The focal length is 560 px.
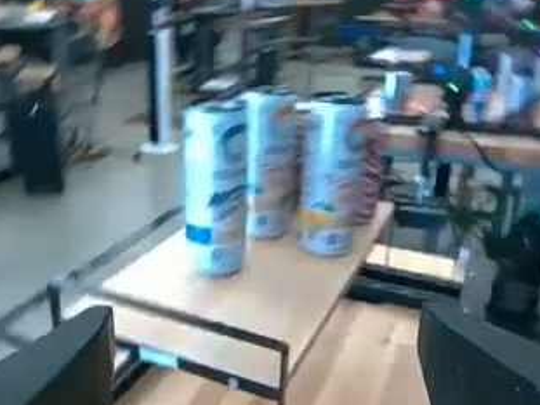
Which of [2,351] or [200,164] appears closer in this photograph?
[200,164]

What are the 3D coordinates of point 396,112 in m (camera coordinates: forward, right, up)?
(1.928, 0.414, 0.296)

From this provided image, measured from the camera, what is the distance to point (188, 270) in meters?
0.529

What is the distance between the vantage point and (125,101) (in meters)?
5.978

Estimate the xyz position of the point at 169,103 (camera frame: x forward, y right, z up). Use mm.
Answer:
(4748, -859, 833)

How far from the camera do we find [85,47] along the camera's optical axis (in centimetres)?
464.5

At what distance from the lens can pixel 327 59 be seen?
15.615 ft

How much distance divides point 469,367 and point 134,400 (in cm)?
53.9

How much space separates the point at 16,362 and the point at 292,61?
487.2 cm

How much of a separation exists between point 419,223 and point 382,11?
2619 mm

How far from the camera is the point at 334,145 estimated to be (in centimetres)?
54.9

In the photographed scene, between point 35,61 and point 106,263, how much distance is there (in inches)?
83.10

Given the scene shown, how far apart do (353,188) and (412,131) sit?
4.234 feet

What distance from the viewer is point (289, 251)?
58.2 centimetres

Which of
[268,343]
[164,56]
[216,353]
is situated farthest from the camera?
[164,56]

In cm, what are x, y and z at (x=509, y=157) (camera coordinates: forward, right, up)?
(172.7, 69.8, 13.0)

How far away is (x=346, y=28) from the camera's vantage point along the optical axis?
4.760m

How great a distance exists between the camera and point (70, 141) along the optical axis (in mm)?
4526

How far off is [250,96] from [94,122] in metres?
5.155

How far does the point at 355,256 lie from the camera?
0.586 m

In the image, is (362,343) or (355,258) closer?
(355,258)

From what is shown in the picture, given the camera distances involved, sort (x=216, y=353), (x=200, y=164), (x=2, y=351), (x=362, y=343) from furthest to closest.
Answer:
1. (x=2, y=351)
2. (x=362, y=343)
3. (x=200, y=164)
4. (x=216, y=353)

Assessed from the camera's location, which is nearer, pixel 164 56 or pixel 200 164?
pixel 200 164
